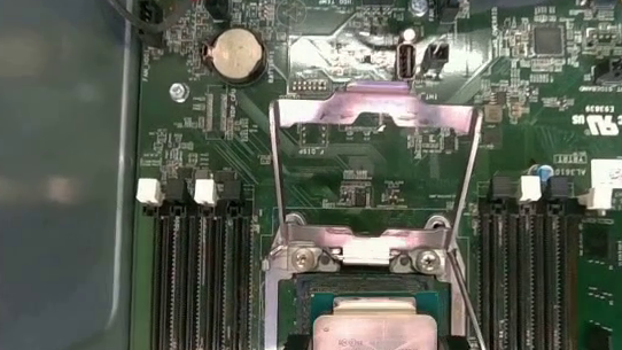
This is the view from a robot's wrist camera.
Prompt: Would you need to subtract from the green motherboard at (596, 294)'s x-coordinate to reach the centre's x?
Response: Yes.

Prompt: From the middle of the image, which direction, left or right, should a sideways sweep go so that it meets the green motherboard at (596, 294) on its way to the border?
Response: Right.

